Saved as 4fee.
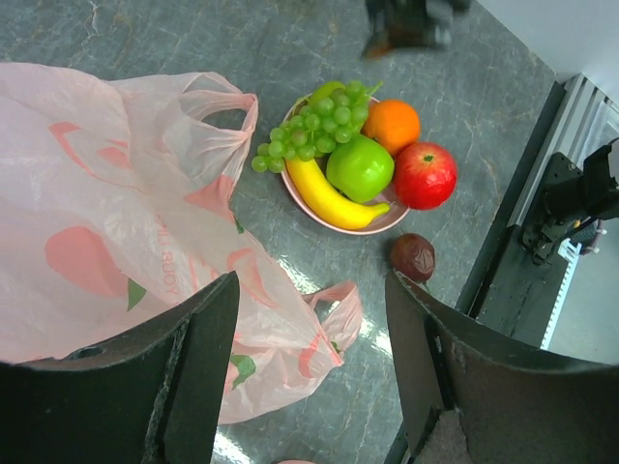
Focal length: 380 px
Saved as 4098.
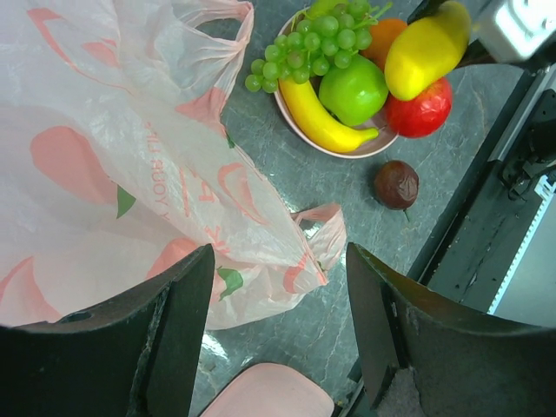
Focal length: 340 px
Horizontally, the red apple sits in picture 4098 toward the right.
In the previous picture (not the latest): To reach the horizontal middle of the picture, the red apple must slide left.
